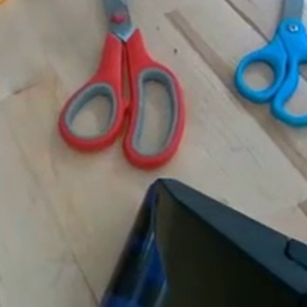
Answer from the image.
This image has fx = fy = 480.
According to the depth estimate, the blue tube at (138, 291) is 0.221 metres from the camera.
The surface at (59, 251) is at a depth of 0.257 metres.
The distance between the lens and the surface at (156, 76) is 0.311 metres.
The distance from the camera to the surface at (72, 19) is 0.339 metres.
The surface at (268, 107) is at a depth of 0.310 metres.
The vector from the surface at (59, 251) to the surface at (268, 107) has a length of 0.152 metres.
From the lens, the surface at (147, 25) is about 0.339 metres away.
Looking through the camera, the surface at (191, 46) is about 0.332 metres away.
